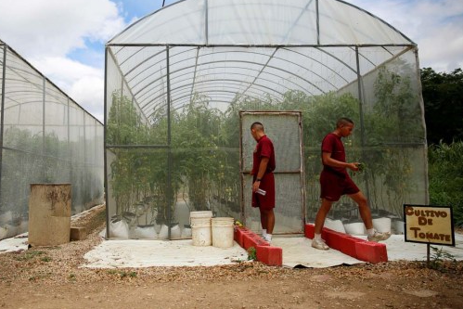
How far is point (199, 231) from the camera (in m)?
5.56
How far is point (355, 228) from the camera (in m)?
6.25
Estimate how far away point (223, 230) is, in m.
5.39
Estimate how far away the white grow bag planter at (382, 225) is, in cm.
624.2
